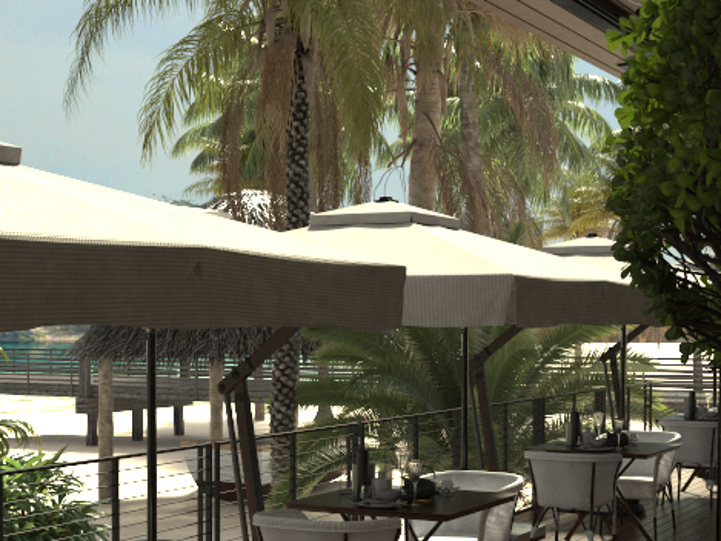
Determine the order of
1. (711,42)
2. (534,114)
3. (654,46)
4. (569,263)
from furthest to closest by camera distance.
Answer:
(534,114)
(569,263)
(654,46)
(711,42)

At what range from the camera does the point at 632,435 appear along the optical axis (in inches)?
400

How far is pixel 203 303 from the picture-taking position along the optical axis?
3.58m

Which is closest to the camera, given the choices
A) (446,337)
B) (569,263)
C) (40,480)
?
(569,263)

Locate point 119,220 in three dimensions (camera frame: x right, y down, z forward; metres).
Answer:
(-0.64, -0.13, 3.63)

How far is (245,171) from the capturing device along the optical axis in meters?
49.6

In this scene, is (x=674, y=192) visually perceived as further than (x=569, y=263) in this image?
No

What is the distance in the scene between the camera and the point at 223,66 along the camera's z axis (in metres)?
19.3

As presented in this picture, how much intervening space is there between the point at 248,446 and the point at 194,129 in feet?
179

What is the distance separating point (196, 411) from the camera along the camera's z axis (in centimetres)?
6144

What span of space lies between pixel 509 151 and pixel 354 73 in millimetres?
38521

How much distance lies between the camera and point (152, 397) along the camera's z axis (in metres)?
5.81

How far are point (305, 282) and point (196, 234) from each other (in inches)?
15.7

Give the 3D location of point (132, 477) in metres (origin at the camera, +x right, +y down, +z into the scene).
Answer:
(-5.44, 4.94, 32.33)

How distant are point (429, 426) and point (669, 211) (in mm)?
15821

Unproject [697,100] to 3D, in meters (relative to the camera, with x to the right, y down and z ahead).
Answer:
(0.40, -0.20, 1.62)

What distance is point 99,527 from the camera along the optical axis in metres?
13.6

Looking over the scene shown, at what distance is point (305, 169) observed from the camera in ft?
55.8

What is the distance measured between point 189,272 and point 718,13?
219cm

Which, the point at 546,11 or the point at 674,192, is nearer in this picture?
the point at 674,192

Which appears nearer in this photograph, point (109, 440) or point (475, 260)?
point (475, 260)

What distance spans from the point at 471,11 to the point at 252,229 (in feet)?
55.9

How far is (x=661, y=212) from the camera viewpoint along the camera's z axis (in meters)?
1.73
